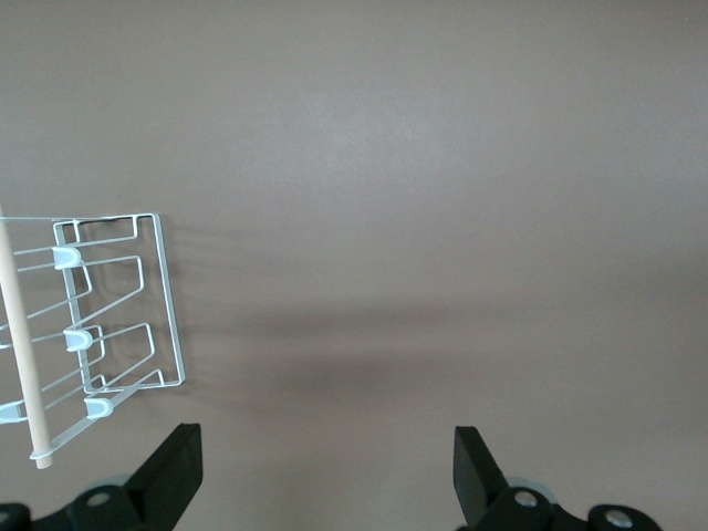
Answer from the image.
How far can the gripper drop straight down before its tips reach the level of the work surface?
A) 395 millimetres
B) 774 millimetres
A)
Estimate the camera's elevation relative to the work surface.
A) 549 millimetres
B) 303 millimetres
A)
